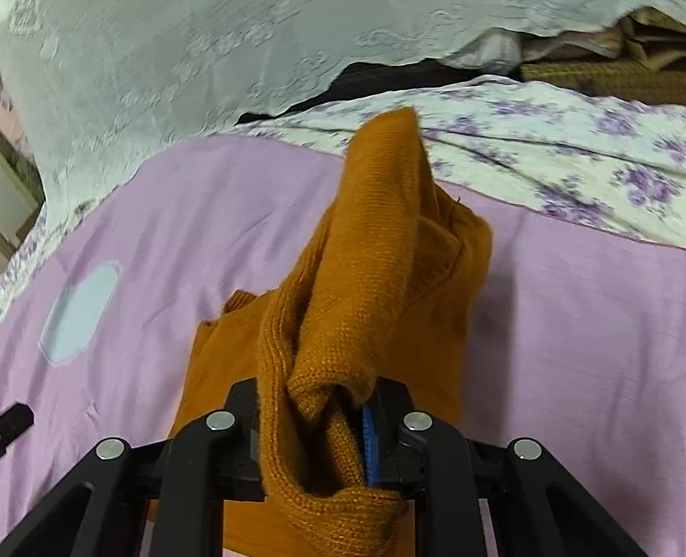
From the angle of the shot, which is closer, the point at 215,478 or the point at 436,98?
the point at 215,478

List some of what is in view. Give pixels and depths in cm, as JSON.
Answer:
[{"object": "orange sweater", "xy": [364, 283], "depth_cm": 10.3}]

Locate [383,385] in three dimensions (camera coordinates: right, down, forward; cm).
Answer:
(1.1, 2.9, 9.5)

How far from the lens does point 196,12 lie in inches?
18.06

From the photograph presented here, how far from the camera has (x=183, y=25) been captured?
0.48 metres

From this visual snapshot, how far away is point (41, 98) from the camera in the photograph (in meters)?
0.60

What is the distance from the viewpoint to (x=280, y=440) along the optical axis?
0.250 feet

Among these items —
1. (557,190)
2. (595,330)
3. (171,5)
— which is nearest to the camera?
(595,330)

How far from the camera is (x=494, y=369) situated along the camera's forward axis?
20.2 cm

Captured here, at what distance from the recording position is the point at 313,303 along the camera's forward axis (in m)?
0.11

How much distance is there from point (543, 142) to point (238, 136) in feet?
1.40

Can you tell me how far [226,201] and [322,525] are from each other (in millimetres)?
414

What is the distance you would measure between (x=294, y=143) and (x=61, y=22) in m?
0.65

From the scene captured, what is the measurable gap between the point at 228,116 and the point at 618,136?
0.64m

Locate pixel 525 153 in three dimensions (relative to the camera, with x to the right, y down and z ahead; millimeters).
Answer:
(170, -112, 292)

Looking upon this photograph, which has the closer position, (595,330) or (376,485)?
(376,485)

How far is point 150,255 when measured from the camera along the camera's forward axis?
1.395 feet

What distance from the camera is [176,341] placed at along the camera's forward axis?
30.0cm
